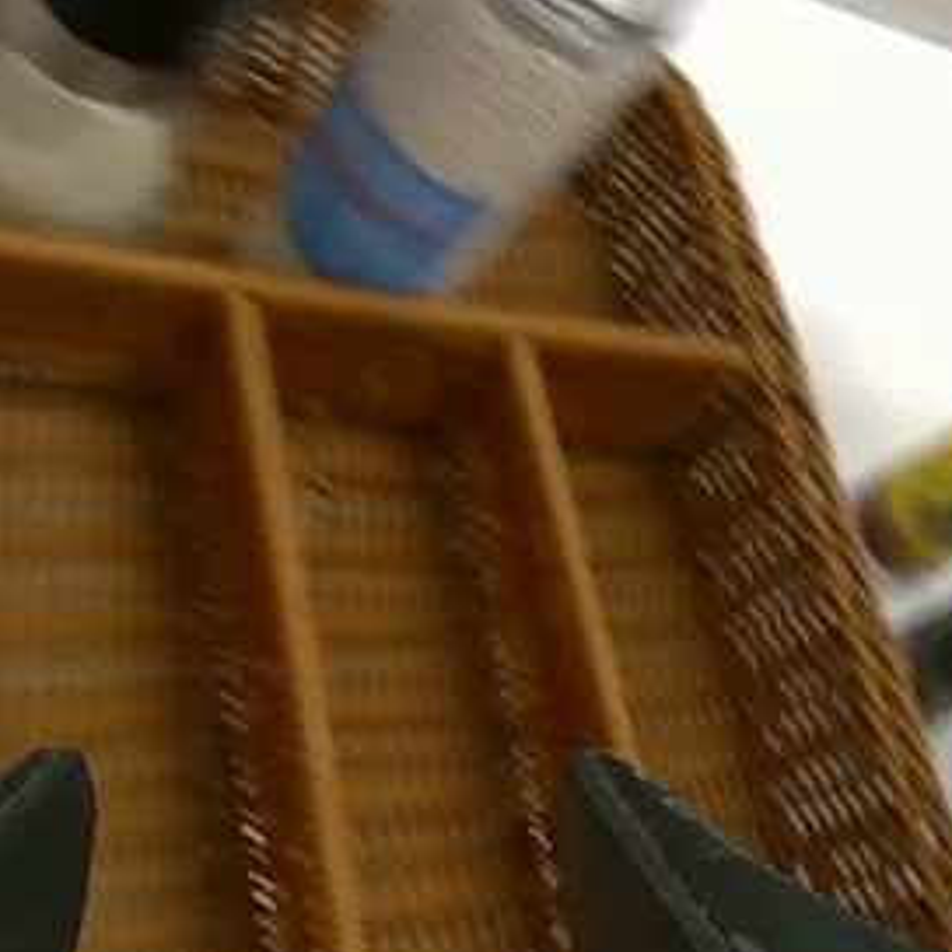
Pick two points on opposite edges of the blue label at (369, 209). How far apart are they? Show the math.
Physical size ≈ 4.6 cm
Opposite edges: (302, 147), (436, 271)
Size in the image = √((436 - 302)² + (271 - 147)²) = 183 px
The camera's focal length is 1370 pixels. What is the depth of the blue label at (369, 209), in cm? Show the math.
Distance from the camera = focal length × physical size / size in the image = 1370 × 4.6 / 183 = 34.4 cm
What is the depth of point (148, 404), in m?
0.369
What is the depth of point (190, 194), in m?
0.408
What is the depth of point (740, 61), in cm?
59.5
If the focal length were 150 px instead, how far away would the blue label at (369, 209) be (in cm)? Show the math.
Distance from the camera = focal length × physical size / size in the image = 150 × 4.6 / 183 = 3.8 cm
